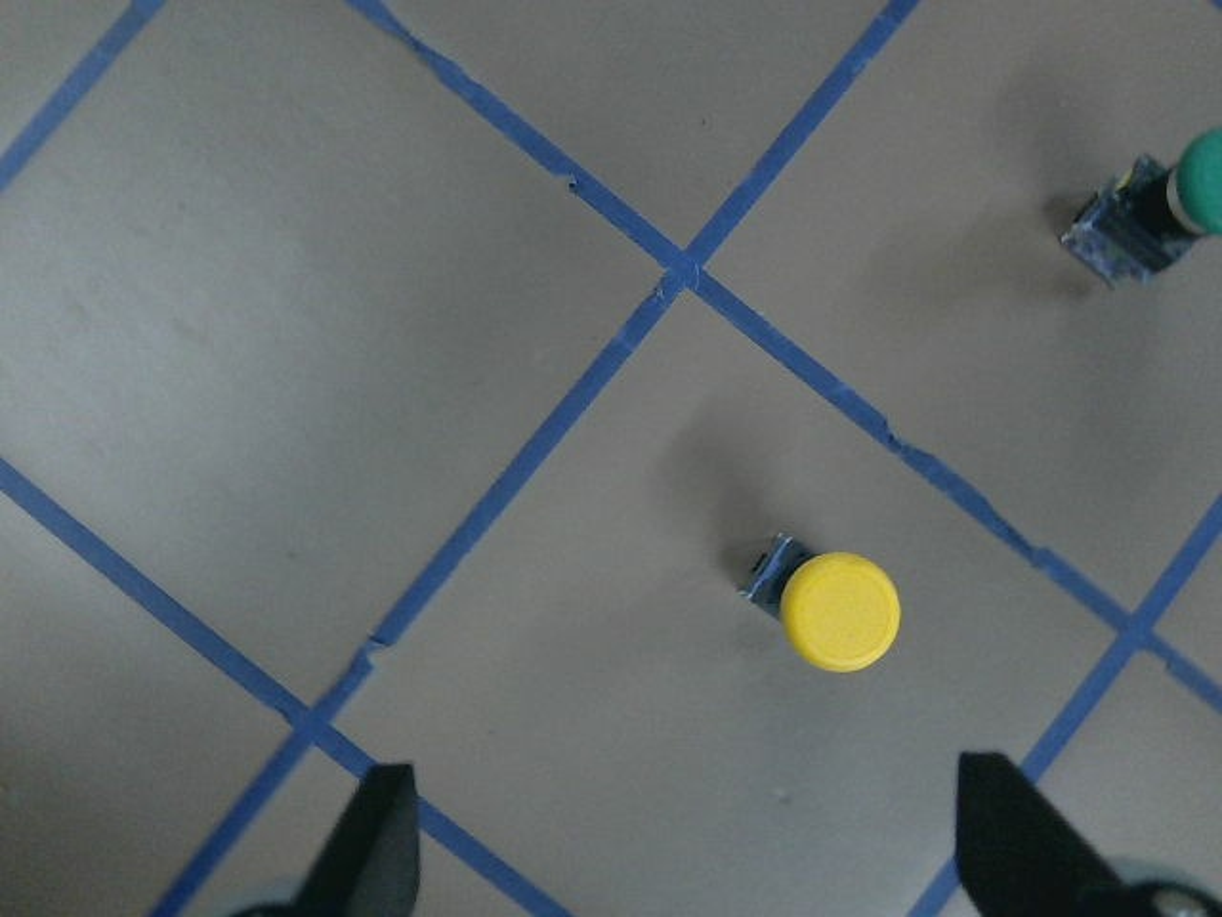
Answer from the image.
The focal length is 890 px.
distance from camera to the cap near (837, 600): 0.289 m
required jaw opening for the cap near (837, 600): 0.039 m
